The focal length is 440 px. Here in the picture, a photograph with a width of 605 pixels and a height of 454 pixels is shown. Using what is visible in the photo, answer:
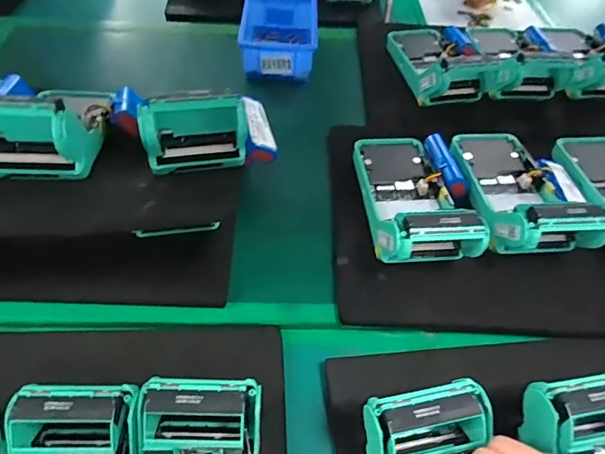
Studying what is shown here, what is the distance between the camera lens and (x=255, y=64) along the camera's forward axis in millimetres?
569

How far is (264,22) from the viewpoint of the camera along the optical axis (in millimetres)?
643

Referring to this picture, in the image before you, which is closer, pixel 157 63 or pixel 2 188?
pixel 2 188

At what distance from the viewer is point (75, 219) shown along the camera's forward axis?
30.4cm

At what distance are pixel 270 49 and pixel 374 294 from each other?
0.339 metres

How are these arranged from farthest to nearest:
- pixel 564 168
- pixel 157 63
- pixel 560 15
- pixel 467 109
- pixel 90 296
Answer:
pixel 560 15
pixel 157 63
pixel 467 109
pixel 564 168
pixel 90 296

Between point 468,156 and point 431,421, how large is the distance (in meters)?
0.299

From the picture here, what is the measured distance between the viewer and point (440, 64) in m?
0.499

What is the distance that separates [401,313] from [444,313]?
39mm

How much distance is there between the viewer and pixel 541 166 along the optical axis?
468mm

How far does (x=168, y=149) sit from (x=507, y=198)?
32.8 centimetres

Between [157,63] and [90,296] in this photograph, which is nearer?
[90,296]

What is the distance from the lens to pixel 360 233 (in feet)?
1.367

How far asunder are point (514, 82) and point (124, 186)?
0.441 metres

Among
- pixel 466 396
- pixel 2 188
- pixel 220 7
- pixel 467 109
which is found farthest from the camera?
pixel 220 7

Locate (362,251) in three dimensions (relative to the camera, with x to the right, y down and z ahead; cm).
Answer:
(5.4, 2.3, 40.5)

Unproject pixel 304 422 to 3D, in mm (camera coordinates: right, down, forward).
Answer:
(1, 151, 337)

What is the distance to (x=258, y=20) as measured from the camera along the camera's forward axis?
642mm

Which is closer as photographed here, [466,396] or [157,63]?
[466,396]

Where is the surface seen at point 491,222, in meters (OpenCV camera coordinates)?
(0.171, -0.004, 0.405)

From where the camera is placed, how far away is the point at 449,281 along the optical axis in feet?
1.315

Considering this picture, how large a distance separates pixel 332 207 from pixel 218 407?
0.236 m

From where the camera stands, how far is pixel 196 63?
609mm
